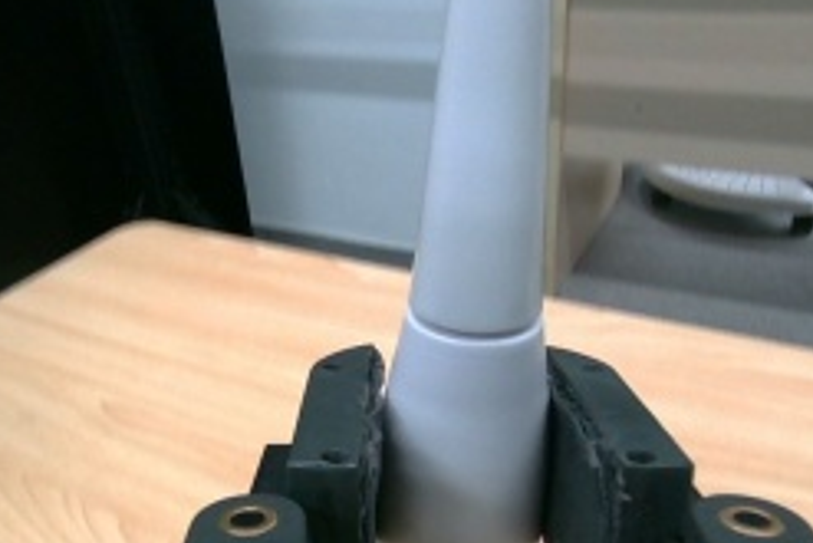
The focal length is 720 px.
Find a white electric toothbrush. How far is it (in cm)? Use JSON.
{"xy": [465, 376], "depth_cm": 8.6}
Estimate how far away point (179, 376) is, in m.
0.39
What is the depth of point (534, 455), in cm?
9.2
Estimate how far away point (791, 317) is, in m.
1.31
